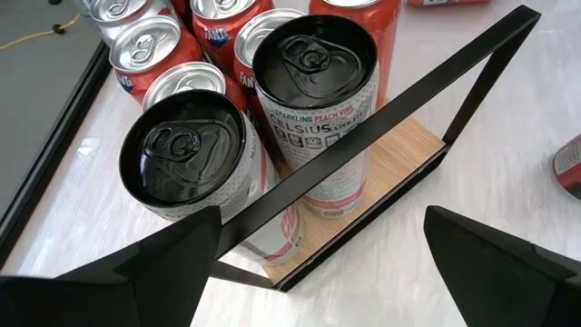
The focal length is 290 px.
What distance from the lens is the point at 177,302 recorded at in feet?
0.25

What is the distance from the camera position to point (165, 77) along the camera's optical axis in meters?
0.18

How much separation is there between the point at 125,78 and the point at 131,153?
0.11 meters

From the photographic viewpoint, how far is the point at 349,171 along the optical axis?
17.7cm

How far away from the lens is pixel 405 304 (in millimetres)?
253

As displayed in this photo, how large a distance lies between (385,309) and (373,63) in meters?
0.22

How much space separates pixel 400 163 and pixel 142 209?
28.4 centimetres

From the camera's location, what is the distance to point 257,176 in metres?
0.13

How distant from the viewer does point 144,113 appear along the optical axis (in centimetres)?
12.8

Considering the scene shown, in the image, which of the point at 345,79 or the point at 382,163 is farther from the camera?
the point at 382,163

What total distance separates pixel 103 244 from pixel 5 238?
0.416 feet

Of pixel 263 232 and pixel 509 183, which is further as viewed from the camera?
pixel 509 183

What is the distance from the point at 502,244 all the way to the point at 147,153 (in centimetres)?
12.6

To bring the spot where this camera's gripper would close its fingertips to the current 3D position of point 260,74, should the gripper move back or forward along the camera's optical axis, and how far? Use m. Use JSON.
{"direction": "forward", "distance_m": 0.021}

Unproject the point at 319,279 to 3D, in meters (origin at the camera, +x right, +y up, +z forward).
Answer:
(0.024, -0.105, 0.274)

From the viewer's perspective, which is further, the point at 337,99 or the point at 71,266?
the point at 71,266

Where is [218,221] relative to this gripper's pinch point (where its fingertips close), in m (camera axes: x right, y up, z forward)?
(-0.037, 0.000, -0.005)

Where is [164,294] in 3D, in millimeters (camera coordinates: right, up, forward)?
(-31, -31, 70)

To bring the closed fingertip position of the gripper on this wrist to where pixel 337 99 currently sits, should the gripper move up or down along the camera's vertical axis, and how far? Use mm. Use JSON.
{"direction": "up", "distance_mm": 46}

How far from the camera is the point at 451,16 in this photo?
38.5 cm

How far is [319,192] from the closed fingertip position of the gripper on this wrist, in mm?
89

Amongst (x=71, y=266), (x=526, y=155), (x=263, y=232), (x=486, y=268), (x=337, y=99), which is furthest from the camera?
(x=71, y=266)

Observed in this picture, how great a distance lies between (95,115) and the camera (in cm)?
41.7

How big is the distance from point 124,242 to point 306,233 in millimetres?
213

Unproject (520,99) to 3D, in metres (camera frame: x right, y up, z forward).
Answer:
(0.249, 0.073, 0.318)

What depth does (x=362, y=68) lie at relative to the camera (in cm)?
12.3

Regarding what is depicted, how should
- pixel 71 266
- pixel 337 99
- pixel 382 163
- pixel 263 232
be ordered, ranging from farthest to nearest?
pixel 71 266 → pixel 382 163 → pixel 263 232 → pixel 337 99
